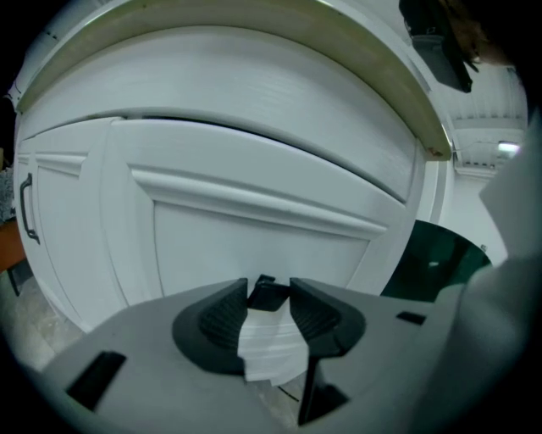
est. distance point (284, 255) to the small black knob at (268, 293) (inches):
1.4
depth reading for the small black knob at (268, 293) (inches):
3.8
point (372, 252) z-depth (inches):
5.0
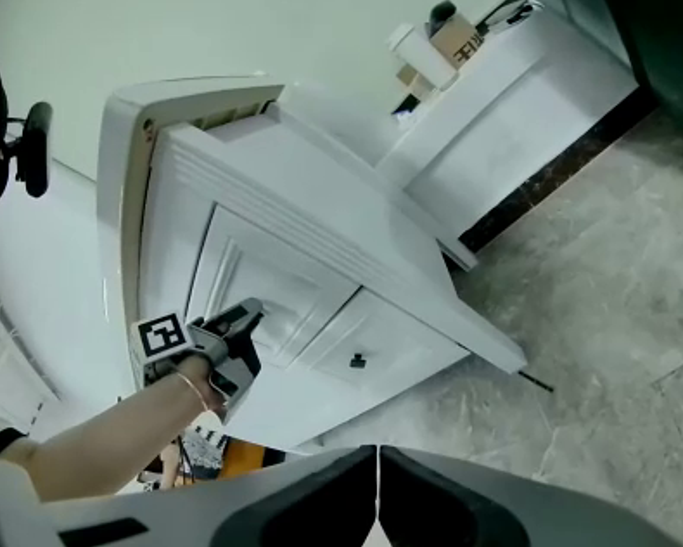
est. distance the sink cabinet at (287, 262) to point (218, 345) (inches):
5.4
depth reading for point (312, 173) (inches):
18.6
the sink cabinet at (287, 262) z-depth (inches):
13.9
